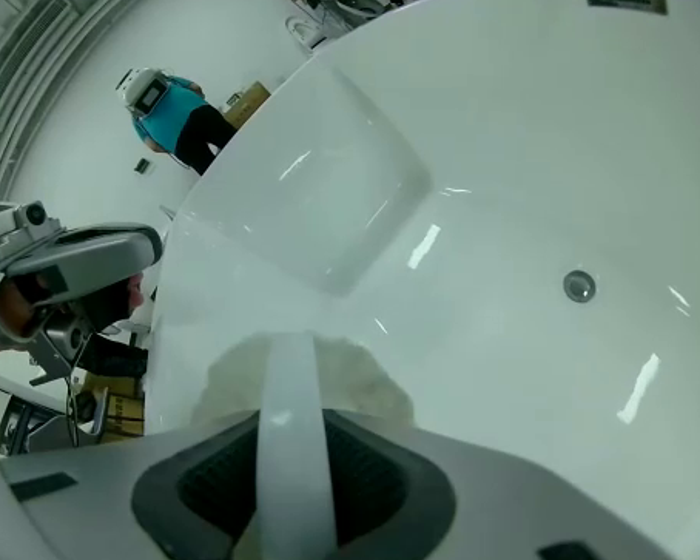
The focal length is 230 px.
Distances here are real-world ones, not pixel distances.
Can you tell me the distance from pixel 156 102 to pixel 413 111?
5.485 ft

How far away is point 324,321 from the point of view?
61.7 centimetres

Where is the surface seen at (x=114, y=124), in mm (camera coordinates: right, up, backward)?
(-2460, 1836, -1529)

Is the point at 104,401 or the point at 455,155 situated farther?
the point at 104,401

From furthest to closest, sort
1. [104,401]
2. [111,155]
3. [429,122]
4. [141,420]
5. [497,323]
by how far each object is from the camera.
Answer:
[111,155] > [141,420] > [104,401] > [429,122] > [497,323]

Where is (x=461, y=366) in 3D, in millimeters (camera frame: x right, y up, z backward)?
(212, -155, -412)

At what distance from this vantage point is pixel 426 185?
678 millimetres

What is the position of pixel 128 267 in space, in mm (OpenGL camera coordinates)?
(-138, 11, -107)

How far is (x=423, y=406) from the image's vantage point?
0.41 m

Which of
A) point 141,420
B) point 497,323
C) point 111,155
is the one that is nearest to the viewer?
point 497,323

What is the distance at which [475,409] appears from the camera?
36.0 centimetres

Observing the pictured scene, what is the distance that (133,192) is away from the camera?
1.94 meters

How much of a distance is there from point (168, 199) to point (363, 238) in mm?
2796

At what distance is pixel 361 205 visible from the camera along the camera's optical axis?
2.273 ft

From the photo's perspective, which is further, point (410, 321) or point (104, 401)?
point (104, 401)

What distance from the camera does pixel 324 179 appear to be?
0.65 m

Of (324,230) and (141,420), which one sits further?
(141,420)

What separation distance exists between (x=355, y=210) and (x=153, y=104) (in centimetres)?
163.6

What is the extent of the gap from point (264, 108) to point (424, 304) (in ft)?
2.15

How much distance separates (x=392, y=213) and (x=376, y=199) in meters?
0.06

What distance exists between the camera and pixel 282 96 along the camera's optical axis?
551 mm

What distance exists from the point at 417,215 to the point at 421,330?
0.33 metres

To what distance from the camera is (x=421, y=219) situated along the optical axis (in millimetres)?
637
